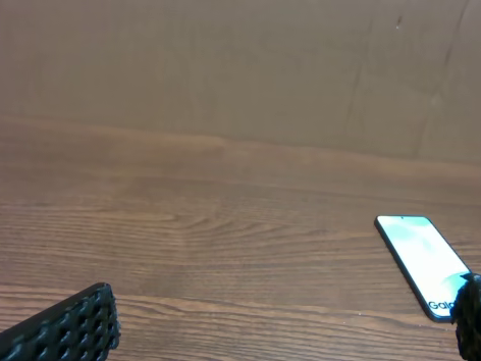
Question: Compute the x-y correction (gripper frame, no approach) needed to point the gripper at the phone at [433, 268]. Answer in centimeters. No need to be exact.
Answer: 17 right, then 17 down

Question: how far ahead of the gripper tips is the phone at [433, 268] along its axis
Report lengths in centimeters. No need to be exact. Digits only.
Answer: 21

